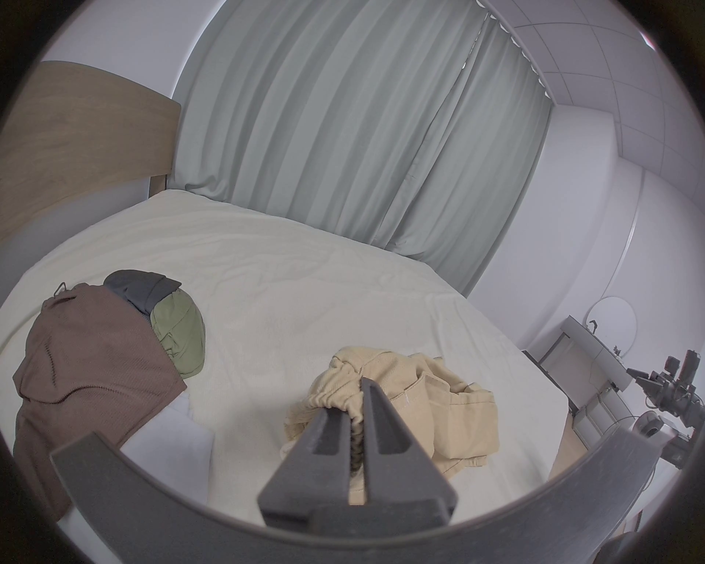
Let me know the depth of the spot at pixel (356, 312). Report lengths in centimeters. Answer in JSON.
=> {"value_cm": 52.6}
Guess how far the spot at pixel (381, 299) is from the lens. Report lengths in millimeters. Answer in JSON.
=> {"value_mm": 656}
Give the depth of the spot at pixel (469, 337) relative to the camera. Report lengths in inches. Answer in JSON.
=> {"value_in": 26.5}
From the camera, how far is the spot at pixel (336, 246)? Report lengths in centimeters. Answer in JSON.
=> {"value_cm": 99.4}
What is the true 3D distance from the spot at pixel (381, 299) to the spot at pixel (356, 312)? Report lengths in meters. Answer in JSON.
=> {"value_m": 0.159}
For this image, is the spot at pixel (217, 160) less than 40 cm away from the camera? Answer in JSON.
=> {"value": false}
